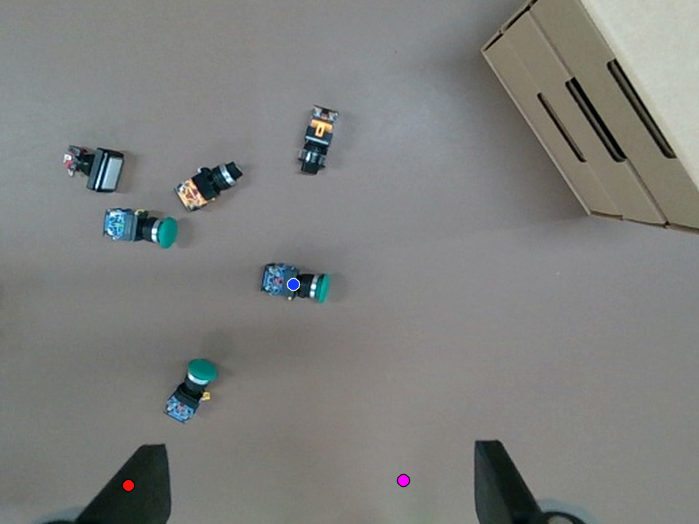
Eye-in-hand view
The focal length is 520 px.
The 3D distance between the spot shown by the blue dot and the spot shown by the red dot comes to 50.3 centimeters.
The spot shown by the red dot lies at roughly 12.5 centimeters from the camera.
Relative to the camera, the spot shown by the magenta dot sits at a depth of 70.0 centimeters.
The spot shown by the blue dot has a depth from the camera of 62.7 centimeters.
